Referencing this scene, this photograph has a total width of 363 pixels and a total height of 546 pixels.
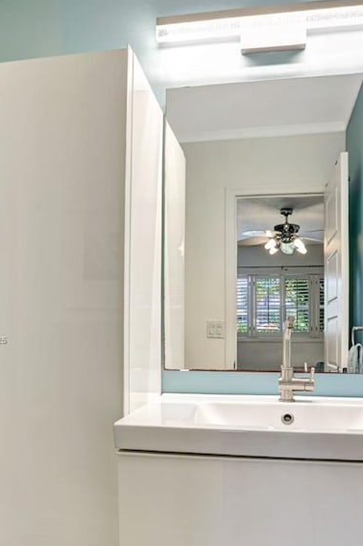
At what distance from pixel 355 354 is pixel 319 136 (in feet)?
2.37

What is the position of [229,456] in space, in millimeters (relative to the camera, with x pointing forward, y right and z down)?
(1073, 110, 414)

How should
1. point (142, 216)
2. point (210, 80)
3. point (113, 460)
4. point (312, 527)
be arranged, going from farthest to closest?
1. point (210, 80)
2. point (142, 216)
3. point (113, 460)
4. point (312, 527)

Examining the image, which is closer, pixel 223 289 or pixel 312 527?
pixel 312 527

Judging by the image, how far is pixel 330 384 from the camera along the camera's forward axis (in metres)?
1.59

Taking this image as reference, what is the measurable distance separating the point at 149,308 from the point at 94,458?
49cm

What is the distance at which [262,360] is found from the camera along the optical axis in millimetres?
1640

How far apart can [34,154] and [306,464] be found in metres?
1.09

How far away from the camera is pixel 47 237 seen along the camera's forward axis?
55.2 inches

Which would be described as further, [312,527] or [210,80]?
[210,80]

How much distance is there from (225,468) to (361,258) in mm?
867

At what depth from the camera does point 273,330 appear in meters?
1.64

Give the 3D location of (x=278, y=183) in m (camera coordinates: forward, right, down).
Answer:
(1.70, 0.32, -0.29)

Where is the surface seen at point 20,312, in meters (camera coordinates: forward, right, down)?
(1.39, -0.45, 0.12)

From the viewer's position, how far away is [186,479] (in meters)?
1.09

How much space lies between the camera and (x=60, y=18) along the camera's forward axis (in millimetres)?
1968

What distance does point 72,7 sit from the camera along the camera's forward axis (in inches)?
77.2

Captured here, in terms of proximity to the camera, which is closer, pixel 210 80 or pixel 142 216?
pixel 142 216

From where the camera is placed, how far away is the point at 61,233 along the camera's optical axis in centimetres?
139

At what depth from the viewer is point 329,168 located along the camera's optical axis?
5.47 ft

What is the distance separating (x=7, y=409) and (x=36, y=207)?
577mm

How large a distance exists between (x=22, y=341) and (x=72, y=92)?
0.70m

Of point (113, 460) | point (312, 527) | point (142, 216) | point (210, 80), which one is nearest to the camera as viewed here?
point (312, 527)
